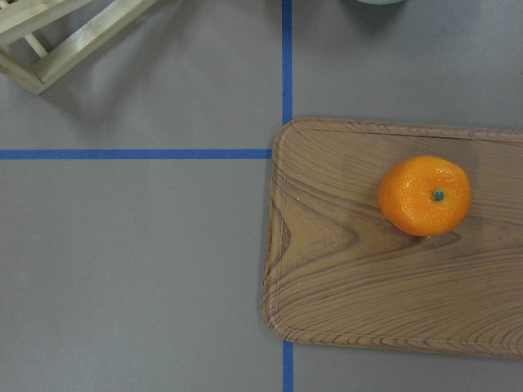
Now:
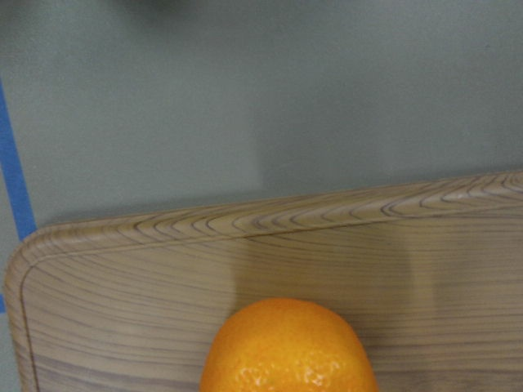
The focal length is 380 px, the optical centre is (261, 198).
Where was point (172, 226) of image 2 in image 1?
[368, 125]
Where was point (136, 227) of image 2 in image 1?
[350, 123]
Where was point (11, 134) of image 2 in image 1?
[293, 72]
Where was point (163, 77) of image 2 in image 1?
[371, 60]
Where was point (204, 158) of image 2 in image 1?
[384, 99]
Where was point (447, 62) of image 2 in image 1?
[504, 77]
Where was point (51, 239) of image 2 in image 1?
[309, 121]
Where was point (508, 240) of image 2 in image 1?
out of view
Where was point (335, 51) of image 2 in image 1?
[453, 63]
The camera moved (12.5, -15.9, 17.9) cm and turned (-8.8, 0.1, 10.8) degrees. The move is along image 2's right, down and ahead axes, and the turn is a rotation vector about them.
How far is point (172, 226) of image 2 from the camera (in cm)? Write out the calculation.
Match in image 1: (368, 125)
Lens distortion: small
With the camera's turn undone = (368, 125) rotated by (8.8, -0.1, -10.8) degrees = (350, 43)
Disparity in y = 43 - 226 = -183 px
Pixels from centre = 43 - 198 = -155 px
Depth = (focal length * move down - pixels from centre * move ahead) / disparity = (380 * (-15.9) - (-155) * 17.9) / (-183) = (-6042 - (-2774.5)) / (-183) = -3267.5 / (-183) = 17.9 cm
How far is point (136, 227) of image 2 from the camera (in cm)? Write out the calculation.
Match in image 1: (350, 123)
Lens distortion: small
With the camera's turn undone = (350, 123) rotated by (8.8, -0.1, -10.8) degrees = (331, 44)
Disparity in x = 331 - 136 = 195 px
Pixels from centre = 331 - 261 = 70 px
Depth = (focal length * move right - pixels from centre * move ahead) / disparity = (380 * 12.5 - 70 * 17.9) / 195 = (4750 - 1253) / 195 = 3497 / 195 = 17.9 cm
